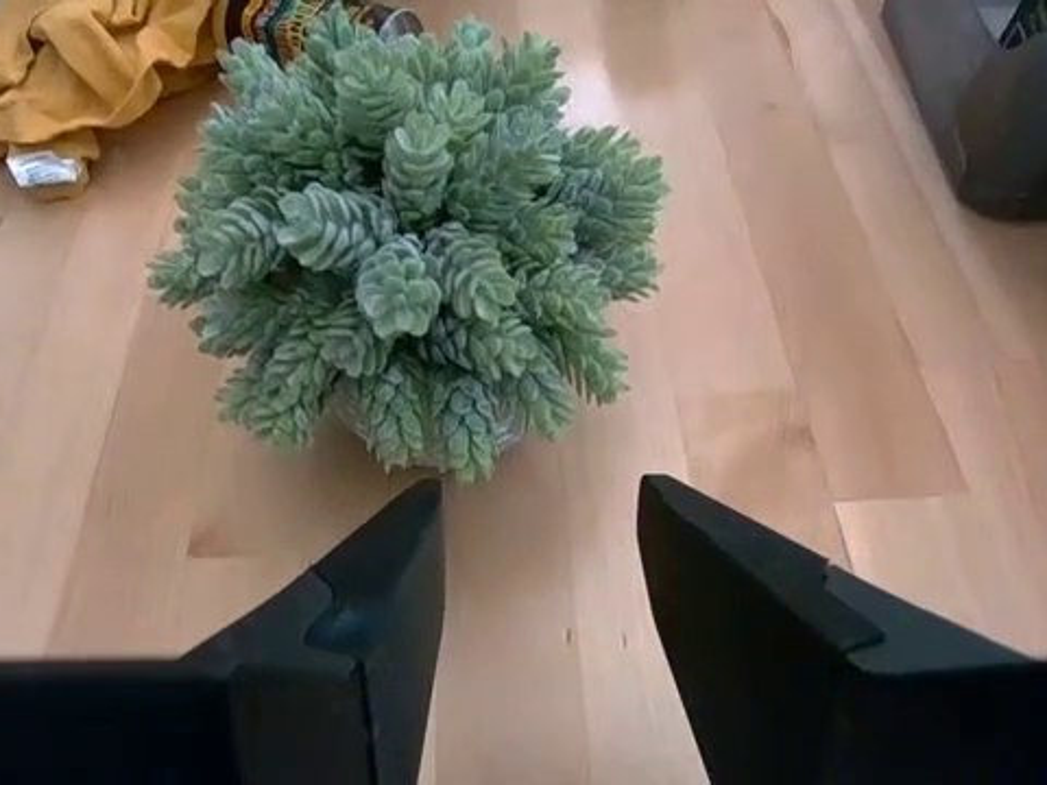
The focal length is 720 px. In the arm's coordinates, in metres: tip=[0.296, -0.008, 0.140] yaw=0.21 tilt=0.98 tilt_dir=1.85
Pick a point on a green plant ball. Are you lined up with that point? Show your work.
Green plant ball: pixel (406, 240)
Spot straight below the gripper: (548, 706)
Error right in the image ≈ -0.027 m
Error up in the image ≈ 0.083 m
Image right, in the arm's axes = (cos(yaw), sin(yaw)) = (cos(0.21), sin(0.21)) = (0.978, 0.208)
Image up, in the arm's axes = (-sin(yaw), cos(yaw)) = (-0.208, 0.978)
Move = error right × image right + error up × image up = -0.027 × (0.978, 0.208) + 0.083 × (-0.208, 0.978) = (-0.044, 0.076) m
Target = tip + move = (0.296, -0.008) + (-0.044, 0.076) = (0.252, 0.068) m
Distance to move = √((-0.044)² + 0.076²) = 0.088 m
Lined up (within 0.02 m)? 0.088 ≥ 0.02, so no
